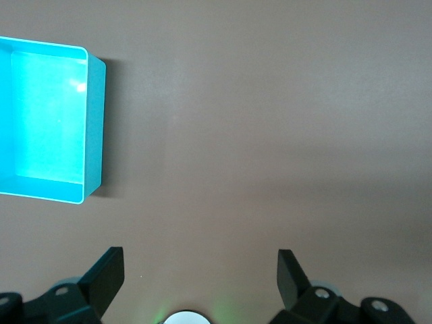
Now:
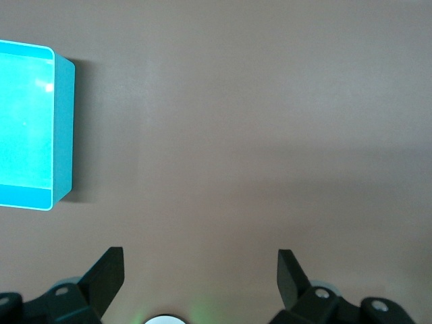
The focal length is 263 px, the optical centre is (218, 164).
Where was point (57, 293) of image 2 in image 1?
on the gripper
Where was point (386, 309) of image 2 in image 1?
on the gripper
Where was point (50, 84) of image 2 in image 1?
[83, 84]
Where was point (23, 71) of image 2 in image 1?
[58, 71]
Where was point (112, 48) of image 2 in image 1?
[141, 47]
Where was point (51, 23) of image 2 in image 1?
[85, 25]
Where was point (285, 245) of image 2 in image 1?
[310, 246]
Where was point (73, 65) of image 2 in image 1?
[104, 64]
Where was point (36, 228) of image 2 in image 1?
[68, 221]
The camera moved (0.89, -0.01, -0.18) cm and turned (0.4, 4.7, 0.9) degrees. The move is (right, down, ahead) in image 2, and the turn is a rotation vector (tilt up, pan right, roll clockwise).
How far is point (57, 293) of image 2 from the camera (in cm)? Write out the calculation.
Match in image 1: it moves with the camera, so can't triangulate
Depth by eye ≈ 10.2 cm
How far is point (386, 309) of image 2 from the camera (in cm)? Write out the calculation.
Match in image 1: it moves with the camera, so can't triangulate
Depth by eye ≈ 9.3 cm
